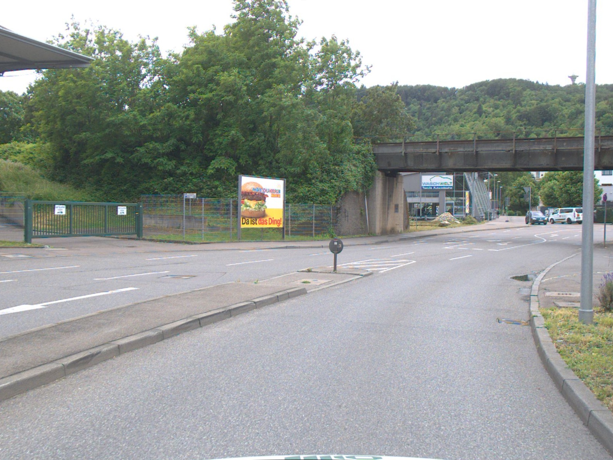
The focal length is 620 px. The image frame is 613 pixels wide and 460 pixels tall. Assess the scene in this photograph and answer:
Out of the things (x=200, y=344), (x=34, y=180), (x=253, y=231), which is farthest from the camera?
(x=34, y=180)

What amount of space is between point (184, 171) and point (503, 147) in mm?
20934

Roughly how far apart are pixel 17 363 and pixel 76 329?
5.94 feet

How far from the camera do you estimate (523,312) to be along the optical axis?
440 inches

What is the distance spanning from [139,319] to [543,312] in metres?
6.42

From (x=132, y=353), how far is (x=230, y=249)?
69.3 feet

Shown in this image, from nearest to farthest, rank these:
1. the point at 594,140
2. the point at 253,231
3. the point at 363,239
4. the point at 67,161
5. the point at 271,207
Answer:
the point at 594,140 < the point at 271,207 < the point at 253,231 < the point at 363,239 < the point at 67,161

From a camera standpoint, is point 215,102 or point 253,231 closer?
point 253,231

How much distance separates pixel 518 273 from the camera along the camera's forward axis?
60.8ft

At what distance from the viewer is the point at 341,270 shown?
17547 millimetres

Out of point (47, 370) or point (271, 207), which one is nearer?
point (47, 370)

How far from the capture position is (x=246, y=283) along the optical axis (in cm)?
1327

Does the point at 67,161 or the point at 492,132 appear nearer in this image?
the point at 492,132

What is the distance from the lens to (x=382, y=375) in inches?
252

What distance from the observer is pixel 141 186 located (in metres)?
42.1

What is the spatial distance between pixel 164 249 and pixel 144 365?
2033cm

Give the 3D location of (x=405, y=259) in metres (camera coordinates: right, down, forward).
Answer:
(3.68, 1.04, 23.12)

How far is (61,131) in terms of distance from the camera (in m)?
47.8

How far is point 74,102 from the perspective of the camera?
1581 inches

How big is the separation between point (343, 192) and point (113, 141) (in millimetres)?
16216

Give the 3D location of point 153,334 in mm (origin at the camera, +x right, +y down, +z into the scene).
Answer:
(-1871, 1221, 7574)

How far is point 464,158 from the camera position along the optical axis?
41.5 meters

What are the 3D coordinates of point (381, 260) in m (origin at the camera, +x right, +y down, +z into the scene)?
(2.67, 1.06, 22.14)
